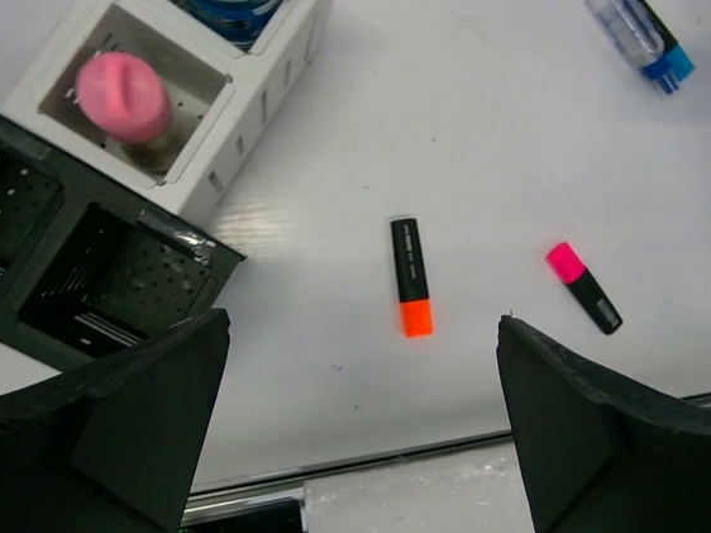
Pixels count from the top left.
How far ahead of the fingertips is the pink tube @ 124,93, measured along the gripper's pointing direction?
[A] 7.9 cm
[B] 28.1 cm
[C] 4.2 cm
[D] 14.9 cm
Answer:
[D]
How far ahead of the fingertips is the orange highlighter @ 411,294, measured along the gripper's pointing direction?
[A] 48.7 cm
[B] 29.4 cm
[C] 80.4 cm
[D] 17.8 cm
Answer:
[D]
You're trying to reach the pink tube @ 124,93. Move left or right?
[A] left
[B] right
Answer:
[A]
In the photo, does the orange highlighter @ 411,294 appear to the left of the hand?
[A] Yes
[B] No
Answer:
[B]
